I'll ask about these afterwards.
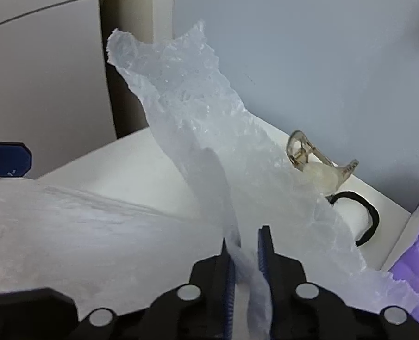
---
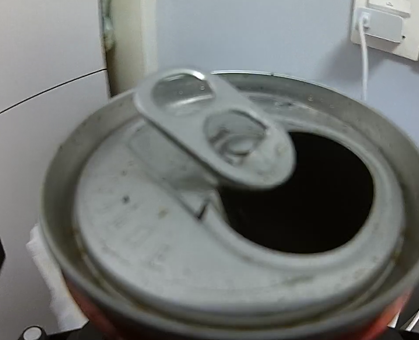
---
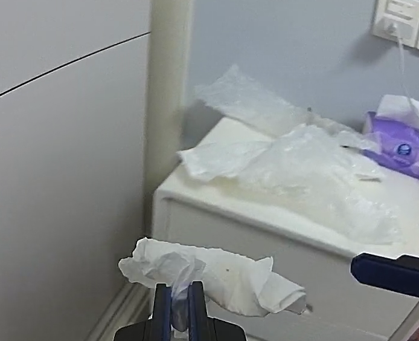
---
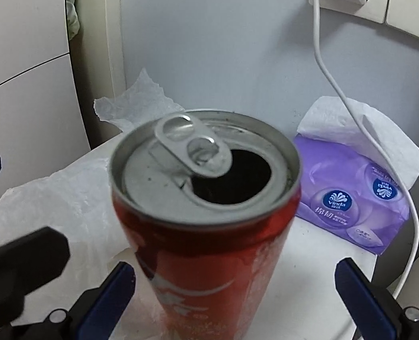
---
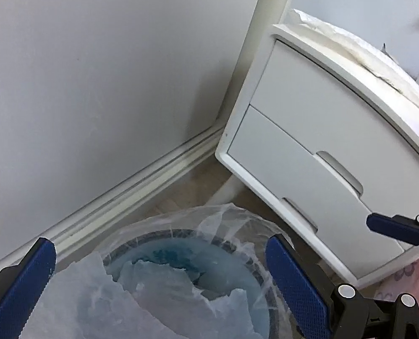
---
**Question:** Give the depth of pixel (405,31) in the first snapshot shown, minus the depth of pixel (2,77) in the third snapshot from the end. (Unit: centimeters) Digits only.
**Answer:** -18.4

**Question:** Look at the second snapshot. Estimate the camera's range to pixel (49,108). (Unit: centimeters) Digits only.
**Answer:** 38.9

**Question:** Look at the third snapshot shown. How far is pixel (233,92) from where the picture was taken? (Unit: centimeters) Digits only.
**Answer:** 68.1

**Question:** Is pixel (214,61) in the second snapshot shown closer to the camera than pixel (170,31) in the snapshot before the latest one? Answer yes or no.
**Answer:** No

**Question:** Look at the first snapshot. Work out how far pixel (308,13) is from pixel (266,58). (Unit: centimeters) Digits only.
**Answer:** 6.8

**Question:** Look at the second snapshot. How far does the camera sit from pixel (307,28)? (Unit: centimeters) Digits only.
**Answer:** 31.8

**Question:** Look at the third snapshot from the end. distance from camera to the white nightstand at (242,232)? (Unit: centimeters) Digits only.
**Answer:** 45.4

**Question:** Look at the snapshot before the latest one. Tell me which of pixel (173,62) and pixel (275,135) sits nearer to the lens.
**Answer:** pixel (275,135)

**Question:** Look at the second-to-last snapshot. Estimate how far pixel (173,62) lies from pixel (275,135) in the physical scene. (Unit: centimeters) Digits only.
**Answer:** 36.7

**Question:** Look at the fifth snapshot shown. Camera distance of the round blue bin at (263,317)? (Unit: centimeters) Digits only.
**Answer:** 28.6

